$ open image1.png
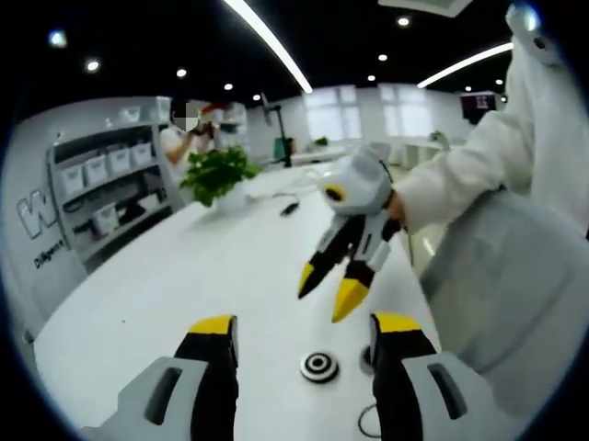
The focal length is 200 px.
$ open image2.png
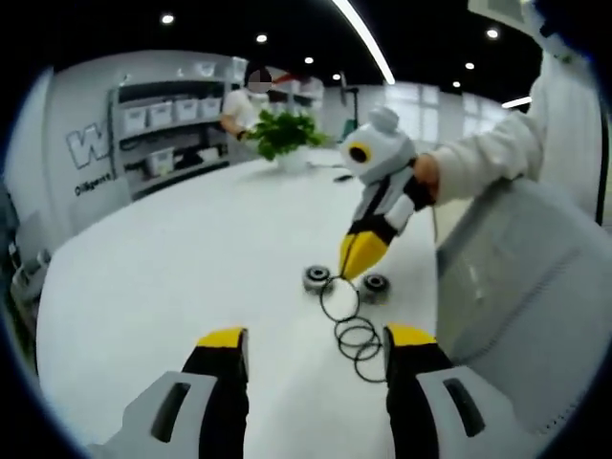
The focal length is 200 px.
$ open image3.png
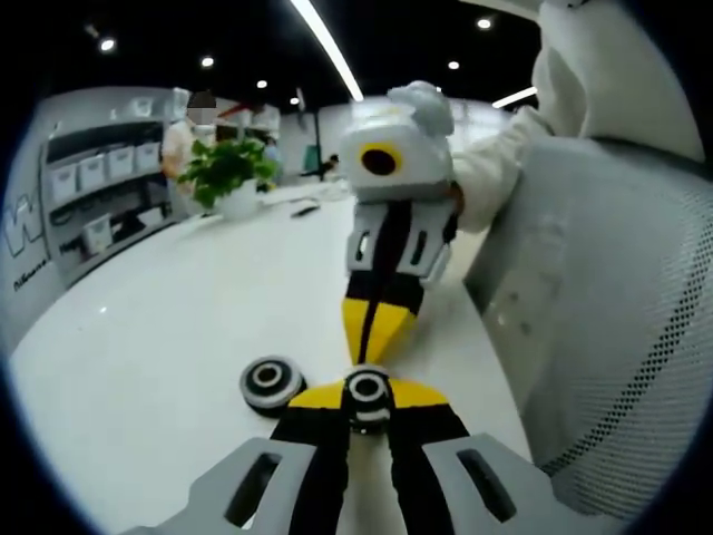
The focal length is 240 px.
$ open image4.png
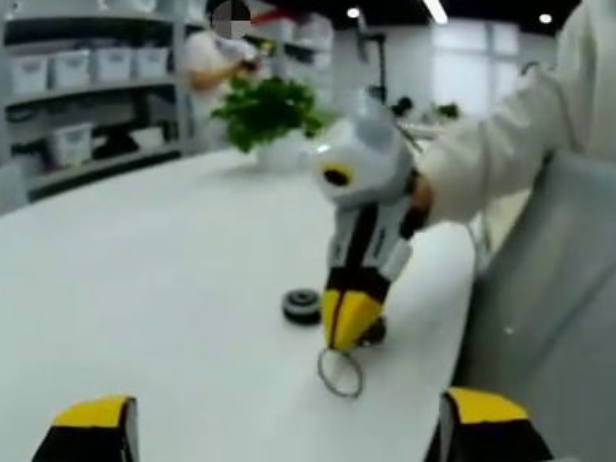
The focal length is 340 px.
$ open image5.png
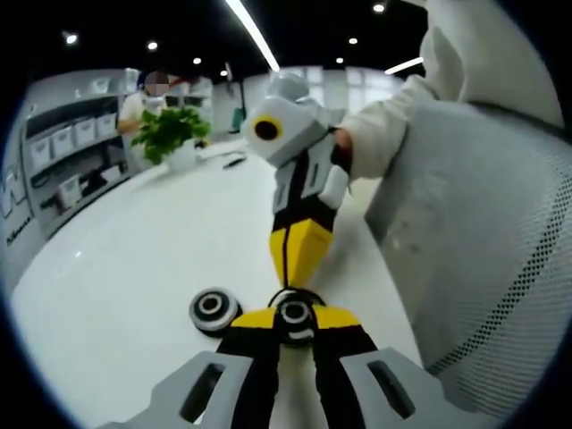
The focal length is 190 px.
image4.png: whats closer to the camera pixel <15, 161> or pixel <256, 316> Pixel <256, 316>.
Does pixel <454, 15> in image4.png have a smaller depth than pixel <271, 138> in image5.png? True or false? False.
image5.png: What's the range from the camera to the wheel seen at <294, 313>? 5.0 in.
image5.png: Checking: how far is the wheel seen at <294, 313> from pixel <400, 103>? 12.1 in.
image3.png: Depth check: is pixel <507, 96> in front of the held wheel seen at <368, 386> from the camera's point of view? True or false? False.
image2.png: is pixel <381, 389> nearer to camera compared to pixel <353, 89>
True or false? True.
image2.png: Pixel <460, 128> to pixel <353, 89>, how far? 133.9 in.
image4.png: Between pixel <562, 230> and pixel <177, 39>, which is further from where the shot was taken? Pixel <177, 39>.
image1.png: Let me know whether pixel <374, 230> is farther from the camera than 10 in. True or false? False.
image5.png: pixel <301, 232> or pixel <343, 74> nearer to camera Pixel <301, 232>.
